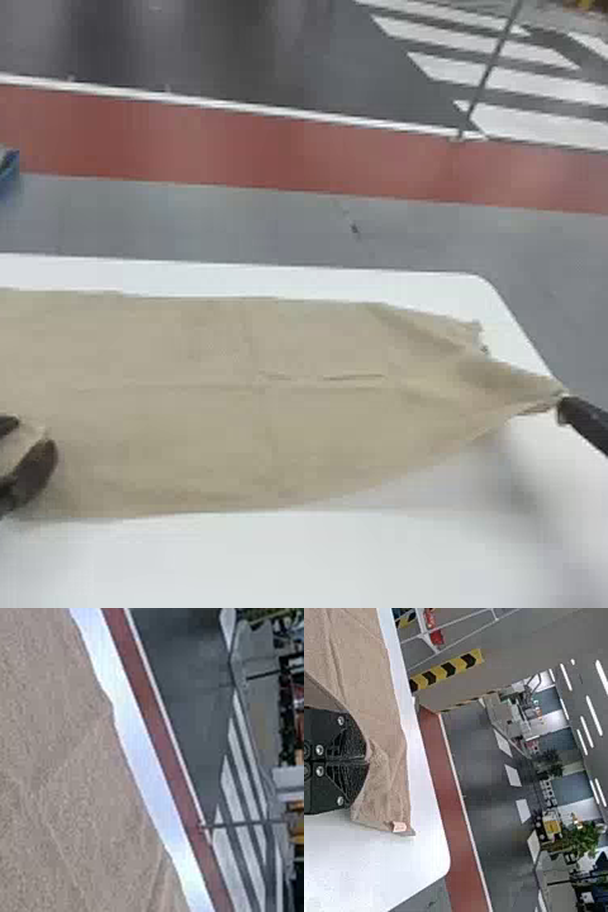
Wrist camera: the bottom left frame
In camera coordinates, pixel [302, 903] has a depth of eight hundred forty-two centimetres.
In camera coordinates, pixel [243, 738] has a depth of six hundred thirty-seven centimetres.
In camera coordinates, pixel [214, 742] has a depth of four hundred seventy-two centimetres.
